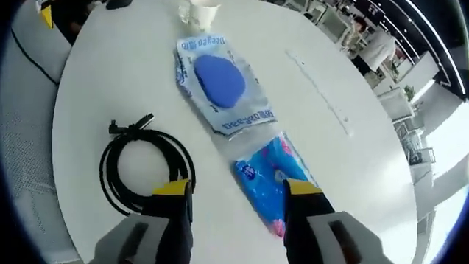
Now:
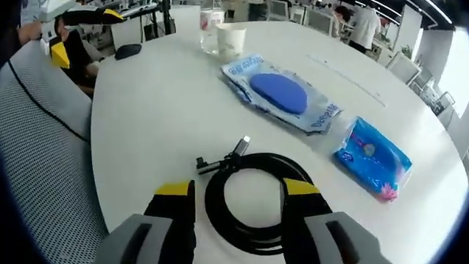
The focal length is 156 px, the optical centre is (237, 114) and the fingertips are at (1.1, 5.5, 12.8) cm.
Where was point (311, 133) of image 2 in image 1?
[217, 133]
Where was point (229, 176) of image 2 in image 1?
[127, 143]
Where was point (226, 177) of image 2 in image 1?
[124, 143]
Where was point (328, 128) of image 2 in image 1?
[233, 134]
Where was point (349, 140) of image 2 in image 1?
[255, 154]
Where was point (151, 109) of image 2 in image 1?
[107, 67]
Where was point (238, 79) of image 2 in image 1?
[184, 55]
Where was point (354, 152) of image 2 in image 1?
[259, 170]
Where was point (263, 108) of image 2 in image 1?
[187, 91]
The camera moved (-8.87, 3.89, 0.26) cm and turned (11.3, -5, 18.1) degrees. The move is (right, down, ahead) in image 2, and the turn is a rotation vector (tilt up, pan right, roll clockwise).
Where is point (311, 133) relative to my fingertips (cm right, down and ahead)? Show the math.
Match in image 1: (217, 133)
Lens distortion: too large to triangulate
Depth ~ 18.2 cm
Right of the camera ~ 9.5 cm
Down from the camera ~ 2.5 cm
From the fingertips = (right, down, depth) - fingertips = (9.5, 2.5, 18.2) - (1.1, 5.5, 12.8) = (8.4, -3.0, 5.4) cm
Between the fingers? no
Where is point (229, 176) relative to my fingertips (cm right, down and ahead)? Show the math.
Match in image 1: (127, 143)
Lens distortion: too large to triangulate
Depth ~ 14.4 cm
Right of the camera ~ -0.8 cm
Down from the camera ~ 6.1 cm
From the fingertips = (right, down, depth) - fingertips = (-0.8, 6.1, 14.4) - (1.1, 5.5, 12.8) = (-1.9, 0.6, 1.6) cm
Between the fingers? no
